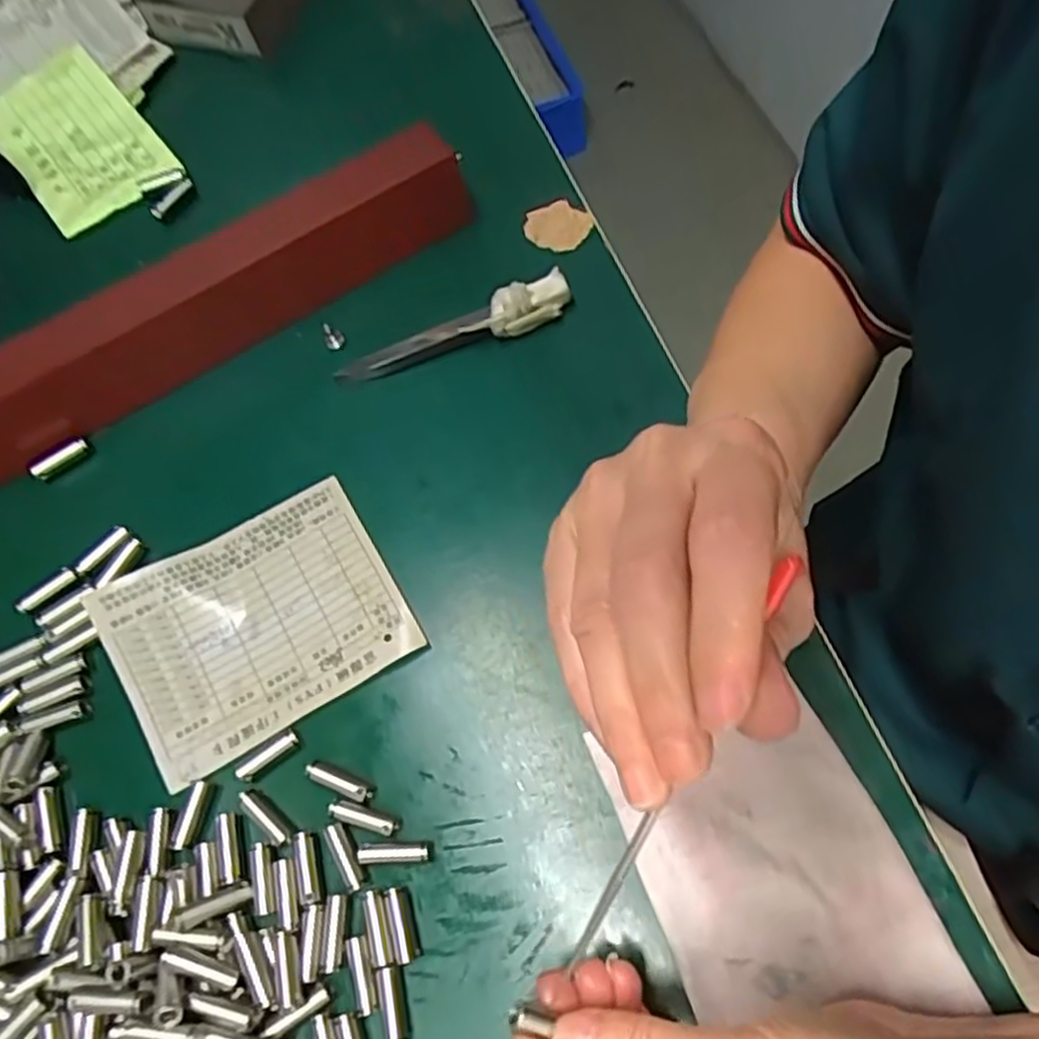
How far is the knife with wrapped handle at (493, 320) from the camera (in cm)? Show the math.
Edges: (336, 378), (570, 290)
True span ~ 11.0 cm
Span in pixels = sqrt((570 - 336)**2 + (378 - 290)**2) = 250 px
Focal length ~ 760 px
Distance = focal length * true span / span in pixels = 760 * 11.0 / 250 = 33.4 cm
